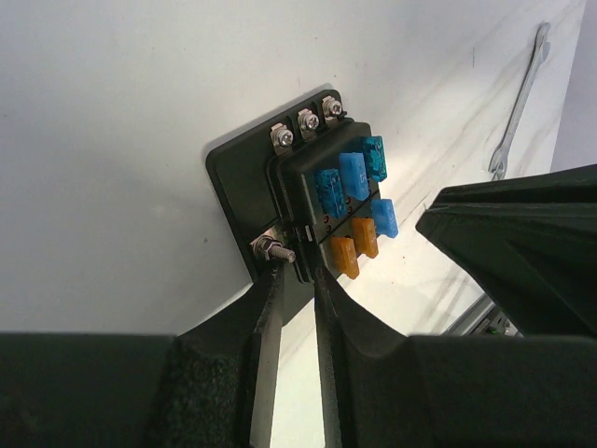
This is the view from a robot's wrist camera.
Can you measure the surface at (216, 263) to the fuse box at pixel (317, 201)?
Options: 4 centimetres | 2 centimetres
4 centimetres
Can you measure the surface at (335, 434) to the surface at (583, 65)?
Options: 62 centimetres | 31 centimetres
62 centimetres
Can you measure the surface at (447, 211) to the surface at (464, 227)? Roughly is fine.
1 centimetre.
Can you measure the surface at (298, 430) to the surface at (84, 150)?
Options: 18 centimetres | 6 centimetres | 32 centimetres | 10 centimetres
18 centimetres
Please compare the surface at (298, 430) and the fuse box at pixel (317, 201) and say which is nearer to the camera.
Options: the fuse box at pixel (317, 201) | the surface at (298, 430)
the fuse box at pixel (317, 201)
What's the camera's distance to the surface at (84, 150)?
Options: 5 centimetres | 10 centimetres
10 centimetres
